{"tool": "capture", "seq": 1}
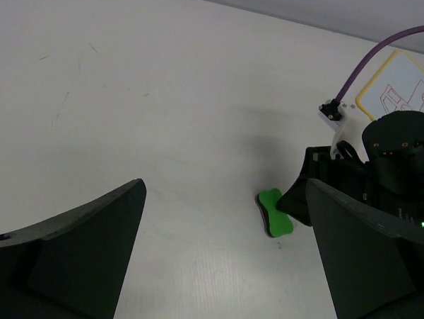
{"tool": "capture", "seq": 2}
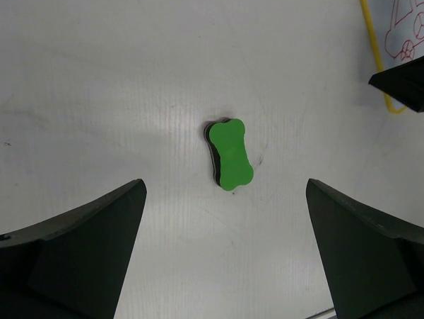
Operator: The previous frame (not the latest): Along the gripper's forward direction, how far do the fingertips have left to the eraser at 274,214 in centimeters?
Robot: 11.3 cm.
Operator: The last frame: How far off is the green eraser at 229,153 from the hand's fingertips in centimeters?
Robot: 14.4 cm.
